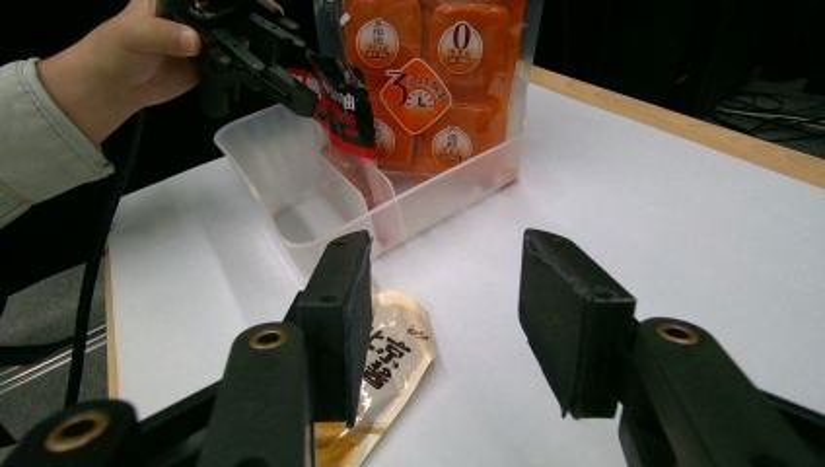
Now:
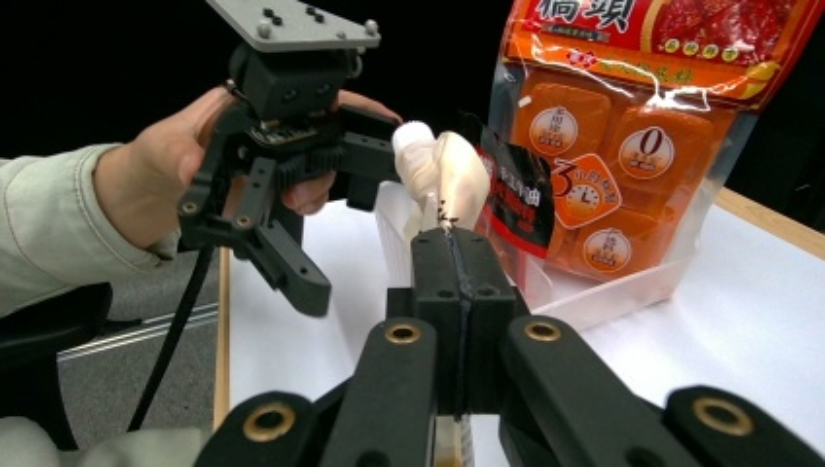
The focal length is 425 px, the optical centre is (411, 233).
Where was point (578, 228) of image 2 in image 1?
[423, 132]
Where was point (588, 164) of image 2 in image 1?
[415, 69]
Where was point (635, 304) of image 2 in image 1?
[482, 190]
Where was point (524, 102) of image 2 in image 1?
[344, 19]
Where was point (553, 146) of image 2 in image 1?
[381, 58]
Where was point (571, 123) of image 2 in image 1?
[390, 32]
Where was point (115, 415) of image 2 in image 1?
hidden
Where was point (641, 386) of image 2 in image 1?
[488, 256]
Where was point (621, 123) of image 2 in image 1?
[433, 24]
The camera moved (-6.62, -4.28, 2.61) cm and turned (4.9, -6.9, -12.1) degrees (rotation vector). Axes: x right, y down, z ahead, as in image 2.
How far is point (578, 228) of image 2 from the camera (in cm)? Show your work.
Same point in image 1: (423, 132)
Lens distortion: small
Without the rotation = (423, 132) rotated by (-4.9, 6.9, 12.1) degrees = (491, 179)
Disparity in x = 491 - 578 = -87 px
Pixels from centre = 491 - 411 = 80 px
Depth = (focal length * move right - pixels from centre * move ahead) / disparity = (425 * (-6.62) - 80 * 2.61) / (-87) = (-2813.5 - 208.8) / (-87) = -3022.3 / (-87) = 34.7 cm
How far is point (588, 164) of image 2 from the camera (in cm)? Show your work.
Same point in image 1: (415, 69)
Lens distortion: small
Without the rotation = (415, 69) rotated by (-4.9, 6.9, 12.1) degrees = (495, 117)
Disparity in x = 495 - 588 = -93 px
Pixels from centre = 495 - 411 = 84 px
Depth = (focal length * move right - pixels from centre * move ahead) / disparity = (425 * (-6.62) - 84 * 2.61) / (-93) = (-2813.5 - 219.24) / (-93) = -3032.74 / (-93) = 32.6 cm
